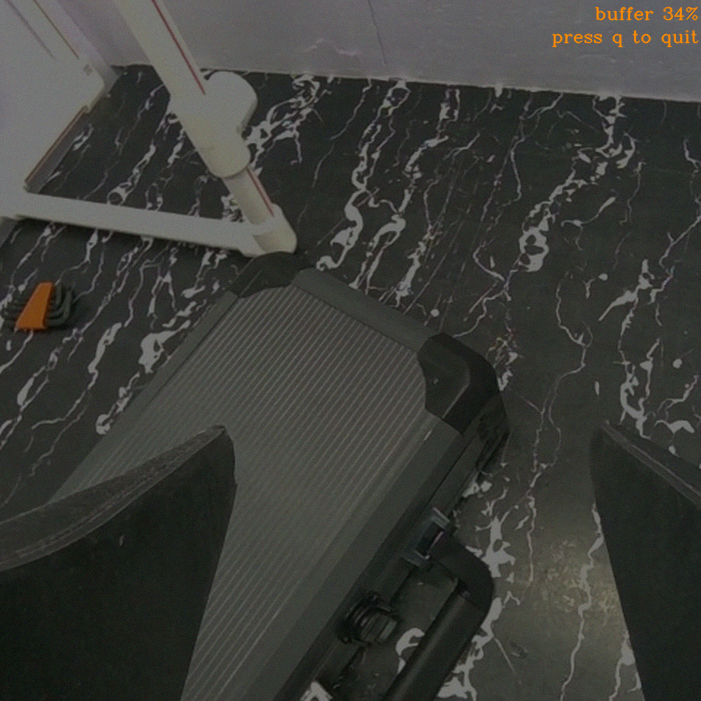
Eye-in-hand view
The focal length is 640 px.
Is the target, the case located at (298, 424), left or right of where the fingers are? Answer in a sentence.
For alignment with the case located at (298, 424), the direction of travel is left.
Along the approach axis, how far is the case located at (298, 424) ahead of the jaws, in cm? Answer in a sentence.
To be level with the case located at (298, 424), the gripper must still advance 13.9 centimetres.
